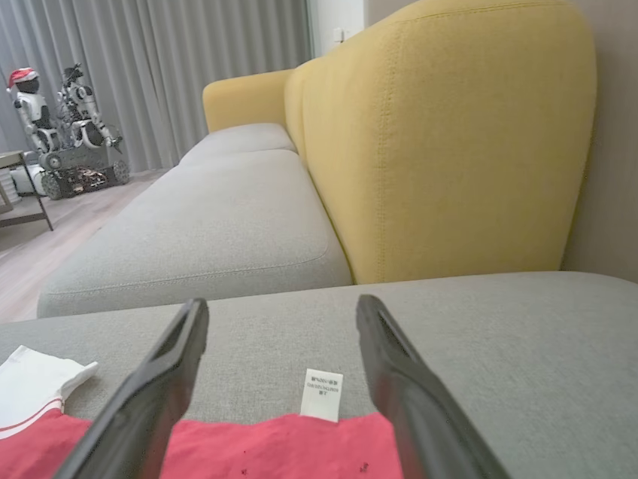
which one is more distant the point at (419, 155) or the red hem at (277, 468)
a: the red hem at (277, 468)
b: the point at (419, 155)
b
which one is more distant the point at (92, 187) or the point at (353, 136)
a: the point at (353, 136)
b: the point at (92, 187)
b
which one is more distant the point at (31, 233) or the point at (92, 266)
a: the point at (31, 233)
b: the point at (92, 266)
a
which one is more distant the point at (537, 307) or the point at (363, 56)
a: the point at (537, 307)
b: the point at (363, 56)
b
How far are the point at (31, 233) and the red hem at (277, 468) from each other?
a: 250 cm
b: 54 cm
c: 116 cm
a
